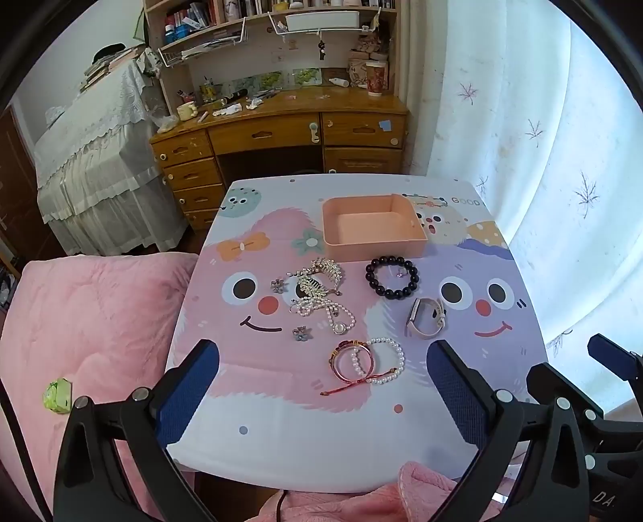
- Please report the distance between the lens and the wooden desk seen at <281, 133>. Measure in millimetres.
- Approximately 885 mm.
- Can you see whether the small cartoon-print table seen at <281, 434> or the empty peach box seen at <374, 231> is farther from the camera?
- That's the empty peach box.
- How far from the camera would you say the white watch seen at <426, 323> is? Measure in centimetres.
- 35 cm, roughly.
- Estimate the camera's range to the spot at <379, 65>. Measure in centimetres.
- Close to 76 cm.
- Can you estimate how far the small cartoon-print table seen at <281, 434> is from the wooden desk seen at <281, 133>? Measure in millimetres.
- Around 998 mm.
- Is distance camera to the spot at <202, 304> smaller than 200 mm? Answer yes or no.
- no
